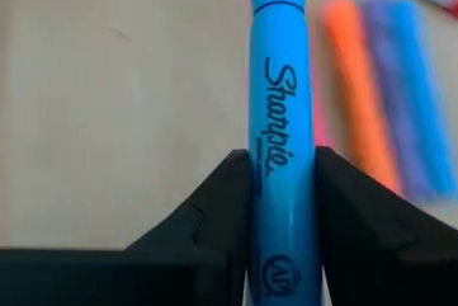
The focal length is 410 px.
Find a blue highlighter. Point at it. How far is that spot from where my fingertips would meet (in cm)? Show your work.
Where the fingertips would meet: pixel (276, 165), depth ≈ 10.9 cm
Blue highlighter: pixel (279, 106), depth ≈ 9.8 cm
Ahead = object depth − fingertip depth = 9.8 − 10.9 = -1.1 cm
Right of the fingertips ≈ 0.0 cm
Down from the fingertips ≈ -1.6 cm
Total distance = √(ahead² + right² + down²) = √((-1.1)² + 0.0² + (-1.6)²) = 1.9 cm
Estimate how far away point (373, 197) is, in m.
0.076
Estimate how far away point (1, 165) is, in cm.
18.0
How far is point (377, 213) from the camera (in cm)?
6.9
